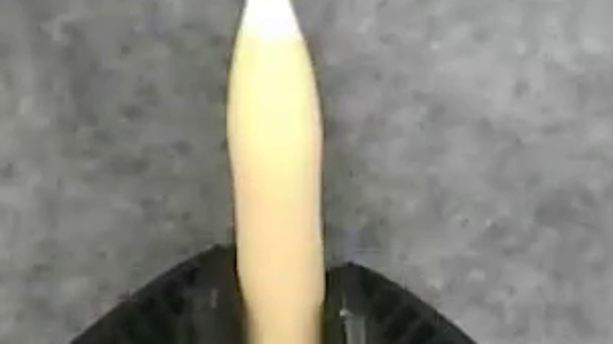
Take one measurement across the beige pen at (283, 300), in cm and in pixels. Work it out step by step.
Real size ≈ 1.0 cm
Endpoints: (243, 302), (324, 300)
Size in pixels = √((324 − 243)² + (302 − 300)²) = 81 px
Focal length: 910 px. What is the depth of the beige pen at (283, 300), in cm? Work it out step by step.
Distance = focal length × real size ÷ size in pixels = 910 × 1.0 ÷ 81 = 11.2 cm
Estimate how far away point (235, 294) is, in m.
0.114
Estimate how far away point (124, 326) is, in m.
0.106
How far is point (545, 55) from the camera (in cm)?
11.5
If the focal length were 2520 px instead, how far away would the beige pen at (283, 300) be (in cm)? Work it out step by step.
Distance = focal length × real size ÷ size in pixels = 2520 × 1.0 ÷ 81 = 31.1 cm
